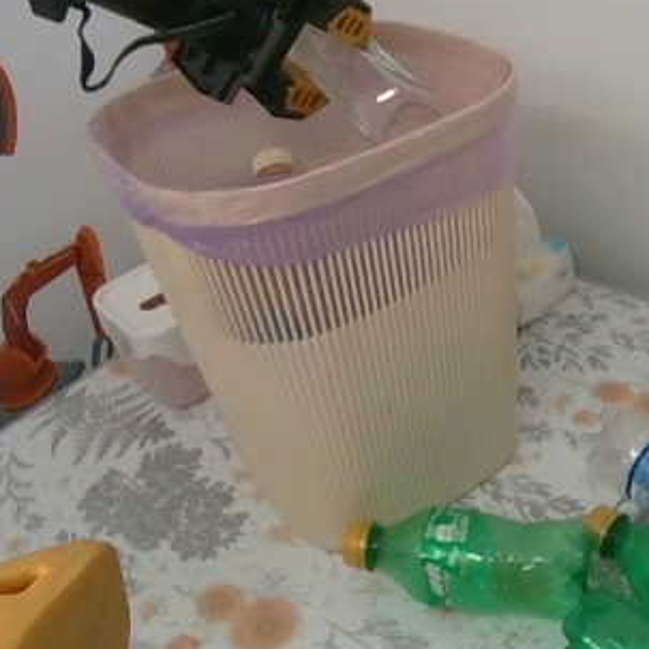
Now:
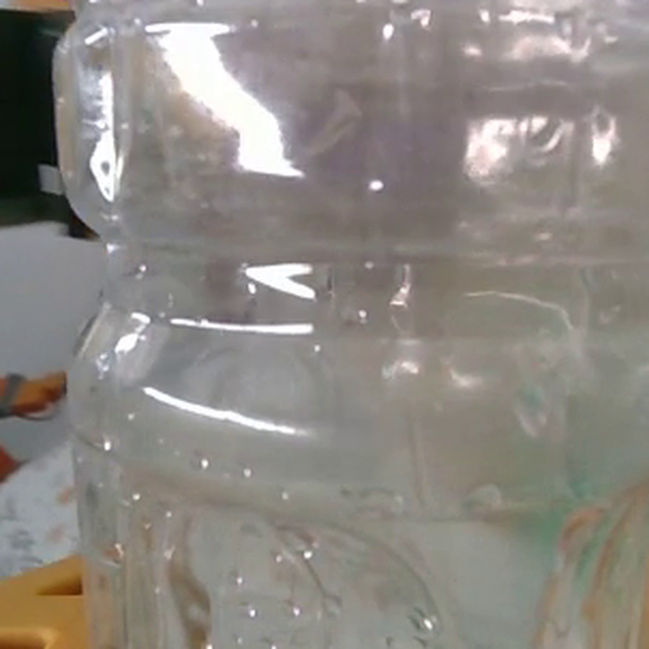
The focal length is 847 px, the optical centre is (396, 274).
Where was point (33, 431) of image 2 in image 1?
out of view
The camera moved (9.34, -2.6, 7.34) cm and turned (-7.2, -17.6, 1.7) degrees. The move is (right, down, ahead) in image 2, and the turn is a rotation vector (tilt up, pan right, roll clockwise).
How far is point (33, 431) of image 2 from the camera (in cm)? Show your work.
Same point in image 1: out of view, so can't triangulate
Depth ≈ 82.2 cm
